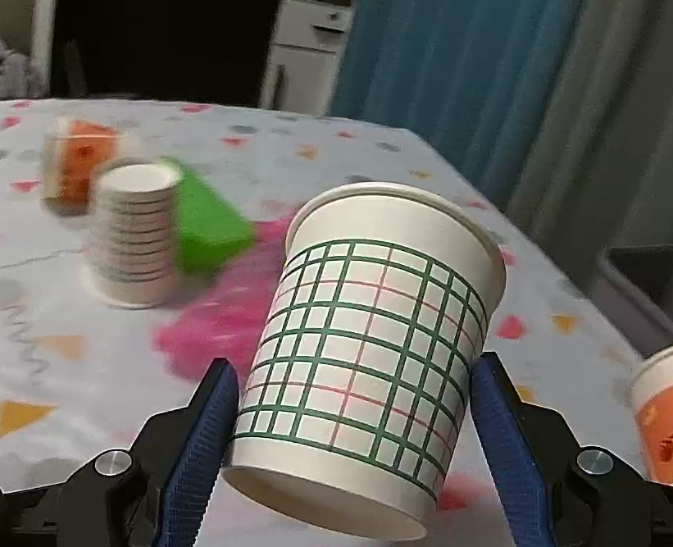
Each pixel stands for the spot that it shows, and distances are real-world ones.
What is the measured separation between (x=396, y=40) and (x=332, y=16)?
13.09 inches

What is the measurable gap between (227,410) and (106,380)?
0.551ft

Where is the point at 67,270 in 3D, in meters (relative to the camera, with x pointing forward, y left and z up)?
(0.304, 0.183, 0.000)

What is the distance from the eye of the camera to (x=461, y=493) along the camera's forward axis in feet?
0.78

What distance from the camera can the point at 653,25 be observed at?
48.1cm

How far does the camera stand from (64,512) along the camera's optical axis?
6.4 cm

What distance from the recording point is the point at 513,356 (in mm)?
342

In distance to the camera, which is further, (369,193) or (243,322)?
(243,322)

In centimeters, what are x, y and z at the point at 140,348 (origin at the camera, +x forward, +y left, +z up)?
(26.9, 11.2, -4.4)

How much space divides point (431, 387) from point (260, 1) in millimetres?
1460

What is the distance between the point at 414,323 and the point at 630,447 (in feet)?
0.89

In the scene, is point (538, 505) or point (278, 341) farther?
point (278, 341)

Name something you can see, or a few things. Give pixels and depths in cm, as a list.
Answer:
- green box (209, 222): 34.8 cm

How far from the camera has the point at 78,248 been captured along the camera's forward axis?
1.073ft

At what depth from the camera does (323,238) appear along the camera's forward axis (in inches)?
5.08

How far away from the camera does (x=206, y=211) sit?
356 mm

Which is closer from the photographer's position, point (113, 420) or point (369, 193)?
point (369, 193)

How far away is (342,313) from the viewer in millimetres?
113
